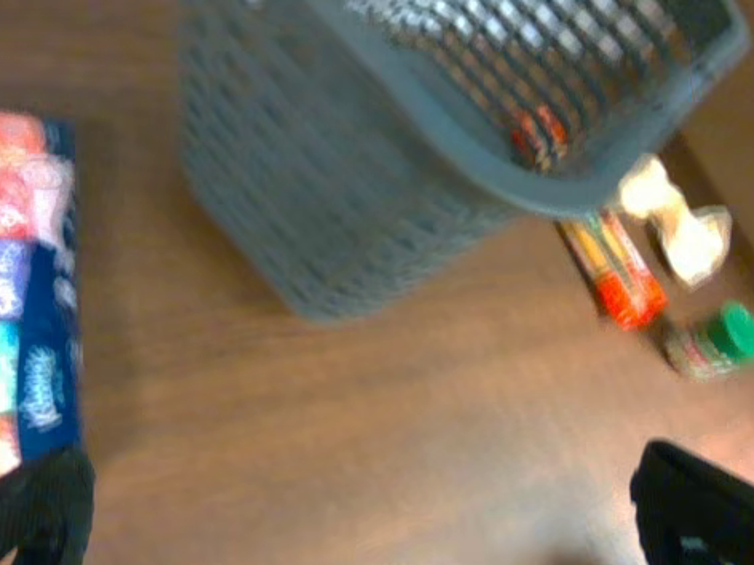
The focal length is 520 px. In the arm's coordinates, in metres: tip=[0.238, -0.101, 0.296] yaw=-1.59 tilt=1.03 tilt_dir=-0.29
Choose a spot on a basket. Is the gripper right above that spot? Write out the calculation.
Basket: at (352, 109)
Where the gripper would land: (184, 549)
Error right in the image ≈ 0.014 m
Error up in the image ≈ 0.169 m
Image right, in the arm's axes = (cos(yaw), sin(yaw)) = (cos(-1.59), sin(-1.59)) = (-0.019, -1.000)
Image up, in the arm's axes = (-sin(yaw), cos(yaw)) = (1.000, -0.019)
Move = error right × image right + error up × image up = 0.014 × (-0.019, -1.000) + 0.169 × (1.000, -0.019) = (0.169, -0.017) m
Goal = tip + move = (0.238, -0.101) + (0.169, -0.017) = (0.407, -0.118) m
Length of the move = √(0.169² + (-0.017)²) = 0.170 m
Lined up (within 0.02 m)? 0.170 ≥ 0.02, so no
